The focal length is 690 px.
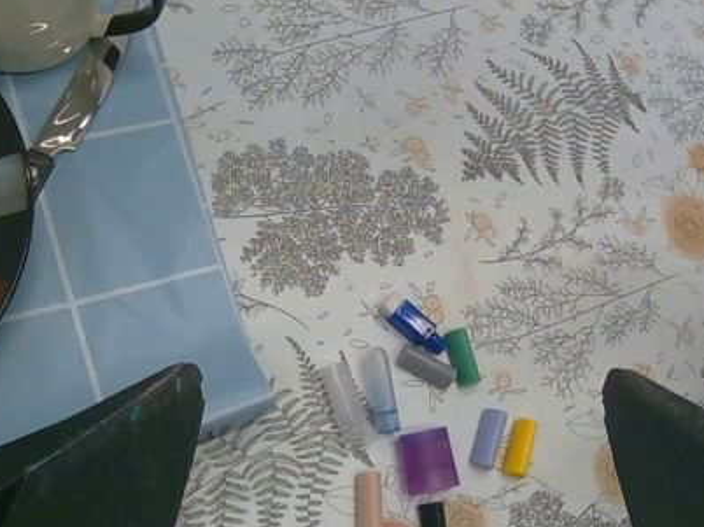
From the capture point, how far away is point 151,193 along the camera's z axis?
35.6 cm

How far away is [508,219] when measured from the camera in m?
0.405

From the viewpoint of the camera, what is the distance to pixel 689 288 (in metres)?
0.422

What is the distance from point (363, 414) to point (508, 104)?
21.8cm

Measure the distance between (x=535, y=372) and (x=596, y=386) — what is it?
40 millimetres

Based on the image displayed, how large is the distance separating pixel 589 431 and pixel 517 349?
0.062 metres

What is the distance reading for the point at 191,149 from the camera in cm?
37.1

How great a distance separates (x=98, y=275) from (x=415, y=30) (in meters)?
0.239

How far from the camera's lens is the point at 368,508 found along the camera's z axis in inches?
12.76

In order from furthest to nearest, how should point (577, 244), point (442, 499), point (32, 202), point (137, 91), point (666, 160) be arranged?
point (666, 160), point (577, 244), point (137, 91), point (442, 499), point (32, 202)

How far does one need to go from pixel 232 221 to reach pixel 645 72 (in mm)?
308

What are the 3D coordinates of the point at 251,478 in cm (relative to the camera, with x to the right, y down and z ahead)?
(-4.7, 10.2, 32.4)

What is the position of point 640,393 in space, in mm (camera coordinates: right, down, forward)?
(54, 24, 123)

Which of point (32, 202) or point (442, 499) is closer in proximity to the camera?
point (32, 202)

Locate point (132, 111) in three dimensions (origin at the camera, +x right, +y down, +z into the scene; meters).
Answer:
(-0.112, -0.078, 0.368)

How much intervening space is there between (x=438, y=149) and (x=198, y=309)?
0.168 m

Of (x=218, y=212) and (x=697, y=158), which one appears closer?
(x=218, y=212)

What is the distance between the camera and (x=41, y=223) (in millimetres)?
338

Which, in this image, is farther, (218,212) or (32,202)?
(218,212)

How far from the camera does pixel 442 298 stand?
1.239 feet

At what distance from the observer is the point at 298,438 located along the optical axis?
33.5 cm

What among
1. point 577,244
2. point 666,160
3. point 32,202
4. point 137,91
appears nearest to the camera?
point 32,202

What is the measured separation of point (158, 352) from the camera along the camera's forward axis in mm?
331
